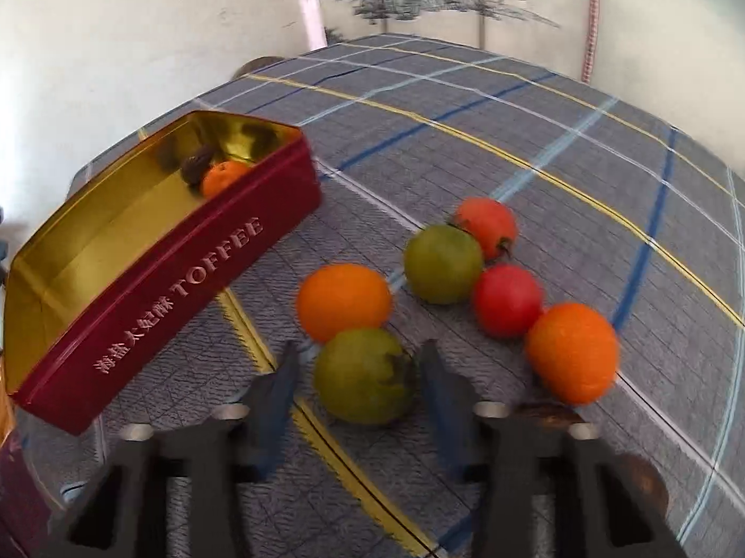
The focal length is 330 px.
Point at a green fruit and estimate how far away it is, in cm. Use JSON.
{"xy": [445, 262], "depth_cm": 13.0}
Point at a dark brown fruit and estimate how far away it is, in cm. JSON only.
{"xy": [195, 167], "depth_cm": 23.9}
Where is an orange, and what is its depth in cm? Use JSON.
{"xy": [571, 346], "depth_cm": 9.2}
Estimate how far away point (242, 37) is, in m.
1.331
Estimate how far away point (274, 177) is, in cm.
16.8
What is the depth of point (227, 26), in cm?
124.4
